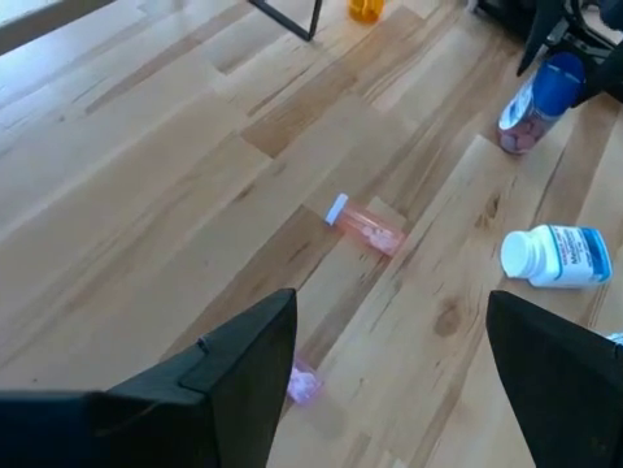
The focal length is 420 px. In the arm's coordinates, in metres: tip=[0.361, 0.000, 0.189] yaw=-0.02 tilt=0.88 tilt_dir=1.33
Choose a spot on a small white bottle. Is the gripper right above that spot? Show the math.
Small white bottle: at (554, 255)
Going straight down, the gripper lands at: (299, 407)
Offset right in the image ≈ 0.200 m
Offset up in the image ≈ 0.119 m
Image right, in the arm's axes = (cos(yaw), sin(yaw)) = (cos(-0.02), sin(-0.02)) = (1.000, -0.020)
Image up, in the arm's axes = (-sin(yaw), cos(yaw)) = (0.020, 1.000)
Move = offset right × image right + offset up × image up = 0.200 × (1.000, -0.020) + 0.119 × (0.020, 1.000) = (0.202, 0.115) m
New position = tip + move = (0.361, 0.000) + (0.202, 0.115) = (0.563, 0.115) m
Distance to move = √(0.202² + 0.115²) = 0.232 m
Lined up (within 0.02 m)? 0.232 ≥ 0.02, so no
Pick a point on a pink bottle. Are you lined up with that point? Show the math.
Pink bottle: at (349, 216)
Going straight down, the gripper lands at: (299, 407)
Offset right in the image ≈ 0.032 m
Offset up in the image ≈ 0.154 m
Image right, in the arm's axes = (cos(yaw), sin(yaw)) = (cos(-0.02), sin(-0.02)) = (1.000, -0.020)
Image up, in the arm's axes = (-sin(yaw), cos(yaw)) = (0.020, 1.000)
Move = offset right × image right + offset up × image up = 0.032 × (1.000, -0.020) + 0.154 × (0.020, 1.000) = (0.035, 0.153) m
New position = tip + move = (0.361, 0.000) + (0.035, 0.153) = (0.396, 0.153) m
Distance to move = √(0.035² + 0.153²) = 0.157 m
Lined up (within 0.02 m)? 0.157 ≥ 0.02, so no
